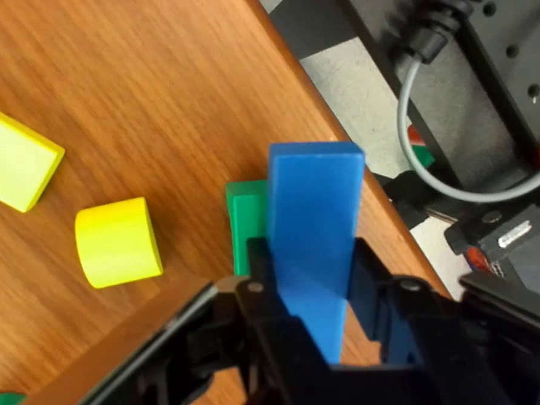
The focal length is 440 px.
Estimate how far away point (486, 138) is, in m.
0.268
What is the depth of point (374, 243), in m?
0.227
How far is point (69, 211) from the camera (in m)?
0.207
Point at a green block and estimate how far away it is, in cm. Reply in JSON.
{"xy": [246, 225], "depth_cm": 17.3}
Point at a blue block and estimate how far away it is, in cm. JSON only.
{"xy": [315, 199], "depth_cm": 15.2}
